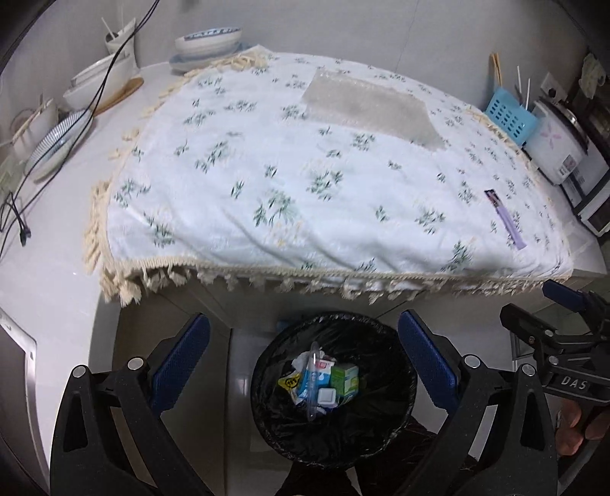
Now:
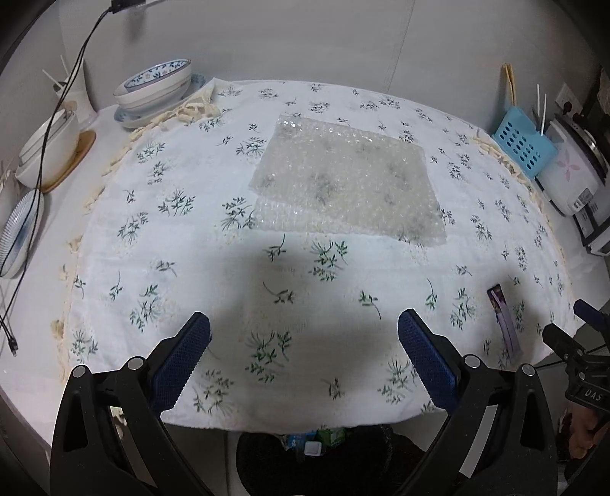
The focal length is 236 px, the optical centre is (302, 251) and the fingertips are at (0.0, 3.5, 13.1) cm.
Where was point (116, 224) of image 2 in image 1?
[182, 117]
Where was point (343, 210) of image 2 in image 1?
[369, 120]
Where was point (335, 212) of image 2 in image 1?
[364, 120]
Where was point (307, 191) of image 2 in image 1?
[342, 108]
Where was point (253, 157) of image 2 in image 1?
[299, 89]
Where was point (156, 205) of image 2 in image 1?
[221, 107]
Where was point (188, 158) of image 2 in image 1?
[245, 87]
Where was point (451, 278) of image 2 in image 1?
[453, 171]
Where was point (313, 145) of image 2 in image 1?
[343, 88]
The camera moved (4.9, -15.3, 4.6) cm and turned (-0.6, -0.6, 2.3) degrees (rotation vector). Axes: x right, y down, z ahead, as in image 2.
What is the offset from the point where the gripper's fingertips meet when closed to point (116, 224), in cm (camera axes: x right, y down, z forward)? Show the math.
Same point in image 1: (182, 117)
Lens distortion: too large to triangulate
Depth by eye ≈ 21.7 cm
Right of the camera ≈ -22.4 cm
Down from the camera ≈ -3.3 cm
From the fingertips = (right, down, depth) - fingertips = (-22.4, -3.3, 21.7) - (0.0, 3.5, 13.1) = (-22.4, -6.8, 8.6) cm
Would closing now pinch that exact spot? no
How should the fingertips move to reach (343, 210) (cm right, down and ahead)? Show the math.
Same point in image 1: (369, 120)
Lens distortion: too large to triangulate
Depth by eye ≈ 24.8 cm
Right of the camera = (x - centre x) × depth / focal length = (343 - 302) × 24.8 / 236 = 4.3 cm
Down from the camera = (y - centre y) × depth / focal length = (210 - 251) × 24.8 / 236 = -4.3 cm
From the fingertips = (right, down, depth) - fingertips = (4.3, -4.3, 24.8) - (0.0, 3.5, 13.1) = (4.3, -7.8, 11.7) cm
Would closing now pinch that exact spot? no
